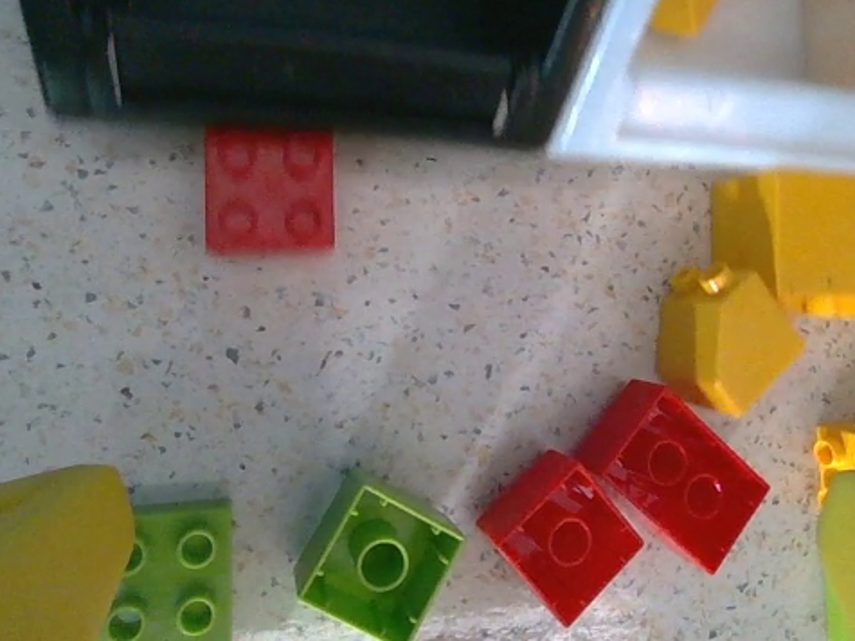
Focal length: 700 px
To slide the green brick at column 380, row 553 until it touches the red lego at column 557, row 526, which way, right or left, must the green brick at column 380, row 553 be pushed as seen in the image?
Right
Two claims: the red lego at column 557, row 526 is to the left of the red two-by-two brick at column 269, row 177, or the red lego at column 557, row 526 is to the right of the red two-by-two brick at column 269, row 177, from the camera's view. Which direction appears in the false claim: left or right?
Left
Does the red two-by-two brick at column 269, row 177 appear somewhere other than right of the photo's centre?
Yes
